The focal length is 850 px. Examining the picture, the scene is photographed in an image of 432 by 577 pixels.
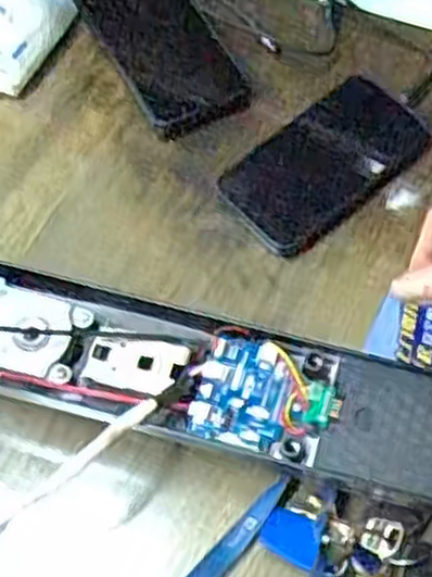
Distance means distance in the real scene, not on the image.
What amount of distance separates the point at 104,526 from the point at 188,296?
161 mm

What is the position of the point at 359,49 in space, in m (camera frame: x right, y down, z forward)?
(0.108, -0.177, 0.651)

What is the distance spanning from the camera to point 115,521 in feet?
1.676

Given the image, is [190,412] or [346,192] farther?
[346,192]

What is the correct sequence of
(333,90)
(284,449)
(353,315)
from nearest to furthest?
(284,449) < (353,315) < (333,90)

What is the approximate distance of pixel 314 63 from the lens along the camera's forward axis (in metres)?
0.646

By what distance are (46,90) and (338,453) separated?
0.366 meters

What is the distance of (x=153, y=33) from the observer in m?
0.662

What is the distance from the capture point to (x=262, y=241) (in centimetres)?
58.0

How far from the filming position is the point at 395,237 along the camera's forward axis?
586mm

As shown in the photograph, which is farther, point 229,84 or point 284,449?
point 229,84

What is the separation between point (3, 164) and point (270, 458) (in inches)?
12.28

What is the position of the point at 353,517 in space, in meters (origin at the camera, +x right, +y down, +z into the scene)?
(0.080, 0.134, 0.490)

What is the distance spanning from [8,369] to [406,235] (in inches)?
11.05

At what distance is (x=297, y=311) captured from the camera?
56.2 centimetres

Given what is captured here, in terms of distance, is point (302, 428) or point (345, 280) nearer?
point (302, 428)

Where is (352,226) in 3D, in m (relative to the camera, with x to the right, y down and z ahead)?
(0.094, -0.042, 0.590)

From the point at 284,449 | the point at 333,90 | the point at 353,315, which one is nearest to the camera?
the point at 284,449

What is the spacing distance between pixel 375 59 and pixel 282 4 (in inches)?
3.50

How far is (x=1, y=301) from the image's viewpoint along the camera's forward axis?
0.498 metres

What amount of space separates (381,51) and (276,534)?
372 millimetres

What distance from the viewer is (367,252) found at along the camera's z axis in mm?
583

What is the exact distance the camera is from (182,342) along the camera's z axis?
48.1 centimetres
